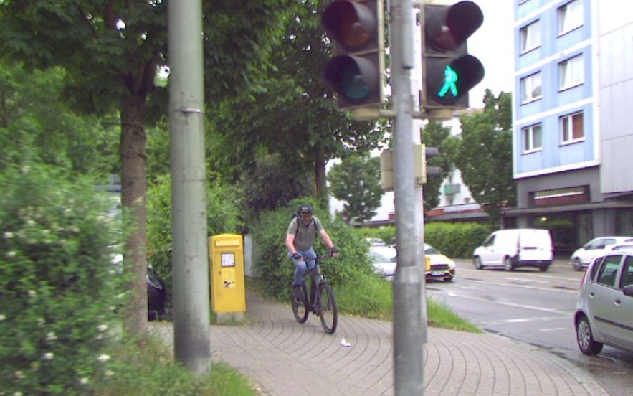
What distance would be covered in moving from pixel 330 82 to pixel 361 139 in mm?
12622

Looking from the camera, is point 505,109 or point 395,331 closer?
point 395,331

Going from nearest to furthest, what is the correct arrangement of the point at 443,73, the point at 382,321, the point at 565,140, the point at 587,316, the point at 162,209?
the point at 443,73 < the point at 587,316 < the point at 382,321 < the point at 162,209 < the point at 565,140

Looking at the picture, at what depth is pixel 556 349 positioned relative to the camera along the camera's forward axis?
11.2 m

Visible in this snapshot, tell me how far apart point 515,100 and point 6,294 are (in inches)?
1623

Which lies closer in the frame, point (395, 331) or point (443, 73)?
point (443, 73)

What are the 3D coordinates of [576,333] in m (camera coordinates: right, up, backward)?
(3.98, -2.02, -11.24)

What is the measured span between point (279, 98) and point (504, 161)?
32724 mm

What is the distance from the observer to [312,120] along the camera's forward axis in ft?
50.5

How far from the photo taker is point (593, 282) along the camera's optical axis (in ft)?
35.7

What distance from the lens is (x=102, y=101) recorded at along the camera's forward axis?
23.8ft

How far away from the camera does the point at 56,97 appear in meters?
7.89

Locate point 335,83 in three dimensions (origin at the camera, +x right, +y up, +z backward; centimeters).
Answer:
(9, 57, -379)

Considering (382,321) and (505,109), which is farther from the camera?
(505,109)

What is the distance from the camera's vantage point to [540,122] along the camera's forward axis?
4055 centimetres

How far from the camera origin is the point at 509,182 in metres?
45.0

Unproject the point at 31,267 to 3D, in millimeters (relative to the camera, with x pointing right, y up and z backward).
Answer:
(-1762, -414, -4252)

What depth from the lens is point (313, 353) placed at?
27.9ft

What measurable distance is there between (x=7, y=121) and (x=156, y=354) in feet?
75.7

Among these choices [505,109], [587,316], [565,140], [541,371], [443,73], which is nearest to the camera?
[443,73]

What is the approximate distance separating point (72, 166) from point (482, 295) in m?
16.8

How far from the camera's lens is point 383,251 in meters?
15.4

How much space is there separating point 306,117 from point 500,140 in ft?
95.2
